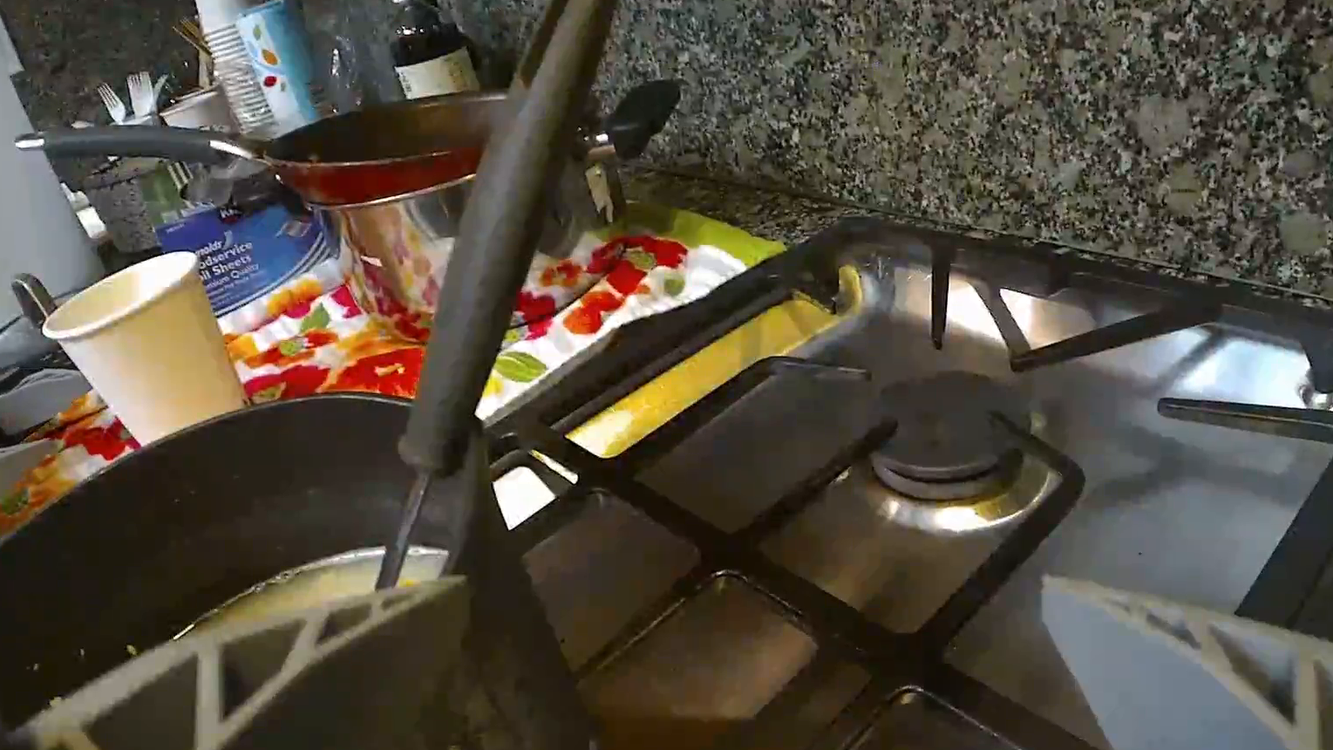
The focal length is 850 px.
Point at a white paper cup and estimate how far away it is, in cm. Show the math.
Location: (145, 337)
Opposite edges: (86, 377), (217, 324)
Apparent span = √((217 - 86)² + (377 - 324)²) = 141 px
True span ≈ 6.8 cm
Depth = focal length × true span / apparent span = 850 × 6.8 / 141 = 41.0 cm
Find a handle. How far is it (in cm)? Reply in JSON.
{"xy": [509, 199], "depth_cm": 18.3}
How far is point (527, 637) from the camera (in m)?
0.19
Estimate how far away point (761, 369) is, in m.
0.39
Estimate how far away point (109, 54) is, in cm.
124.0
